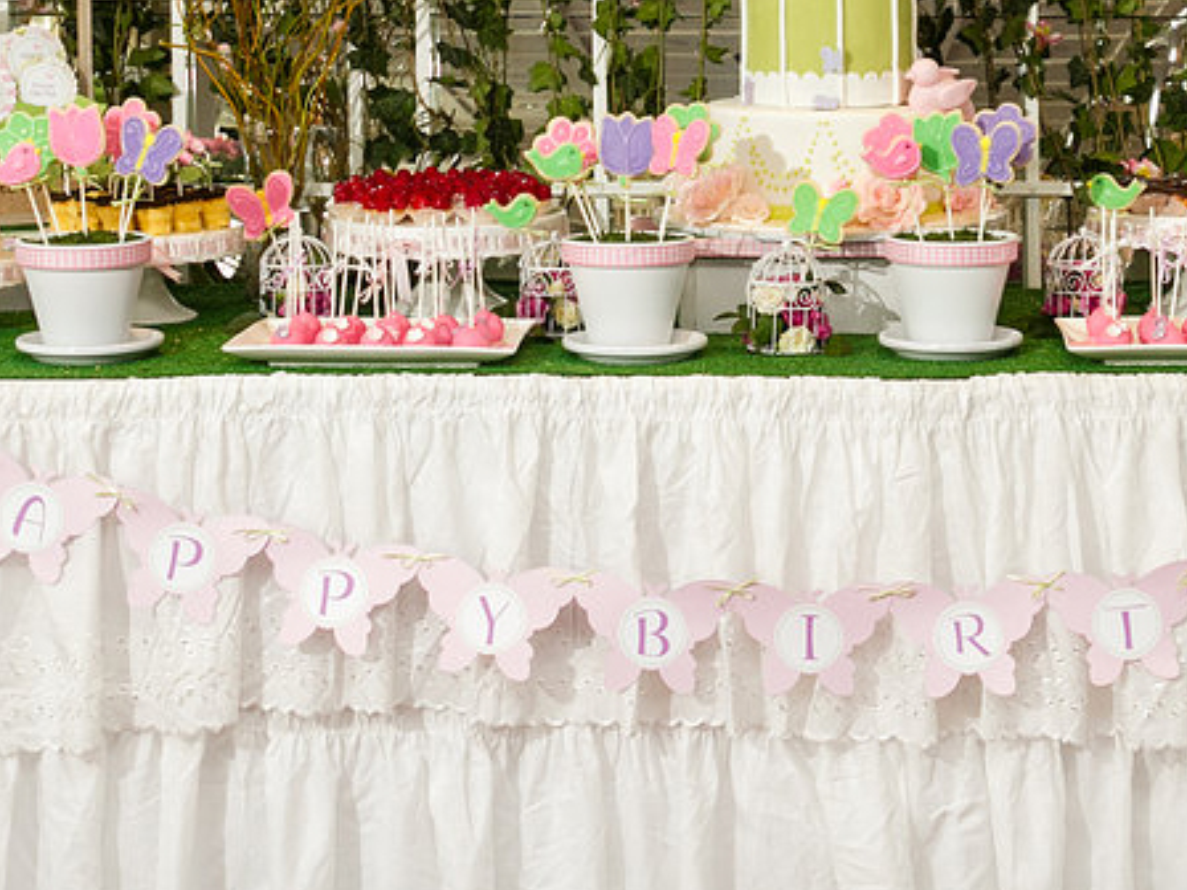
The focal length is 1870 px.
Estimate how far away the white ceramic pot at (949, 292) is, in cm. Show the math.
Edge pixels: (882, 254), (1018, 254)
Actual size ≈ 18.8 cm
Size in pixels = 1018 − 882 = 136 px
Depth = focal length × actual size ÷ size in pixels = 1870 × 18.8 ÷ 136 = 258.5 cm
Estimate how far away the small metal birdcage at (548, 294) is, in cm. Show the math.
Edge pixels: (535, 243), (553, 336)
Actual size ≈ 14.2 cm
Size in pixels = √((553 − 535)² + (336 − 243)²) = 95 px
Depth = focal length × actual size ÷ size in pixels = 1870 × 14.2 ÷ 95 = 279.5 cm
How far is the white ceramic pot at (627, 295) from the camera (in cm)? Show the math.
Edge pixels: (561, 255), (694, 255)
Actual size ≈ 18.2 cm
Size in pixels = 694 − 561 = 133 px
Depth = focal length × actual size ÷ size in pixels = 1870 × 18.2 ÷ 133 = 255.9 cm
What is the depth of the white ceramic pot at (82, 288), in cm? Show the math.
Edge pixels: (14, 255), (151, 255)
Actual size ≈ 19.1 cm
Size in pixels = 151 − 14 = 137 px
Depth = focal length × actual size ÷ size in pixels = 1870 × 19.1 ÷ 137 = 260.7 cm
